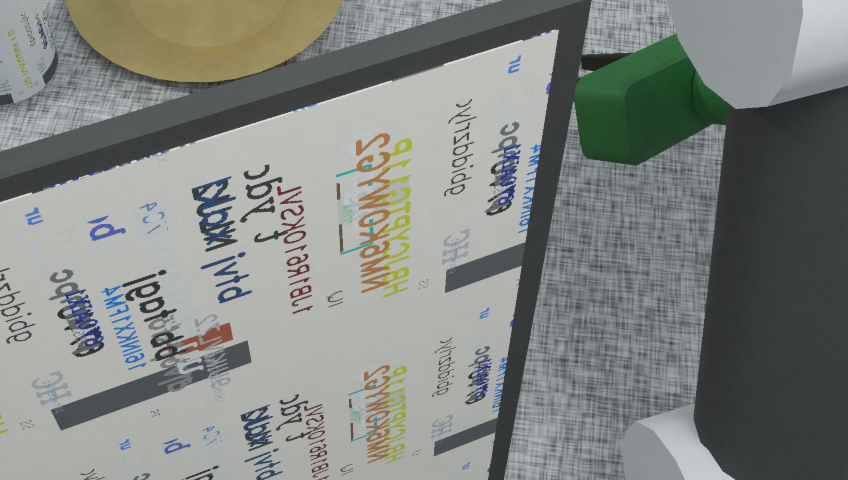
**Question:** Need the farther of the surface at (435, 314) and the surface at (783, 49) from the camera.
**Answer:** The surface at (435, 314)

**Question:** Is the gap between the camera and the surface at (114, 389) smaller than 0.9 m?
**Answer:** Yes

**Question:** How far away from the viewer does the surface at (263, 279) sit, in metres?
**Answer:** 0.372 m

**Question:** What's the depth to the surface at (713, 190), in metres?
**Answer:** 0.853 m

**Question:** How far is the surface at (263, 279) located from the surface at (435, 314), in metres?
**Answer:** 0.080 m

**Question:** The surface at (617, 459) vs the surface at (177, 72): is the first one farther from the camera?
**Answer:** No

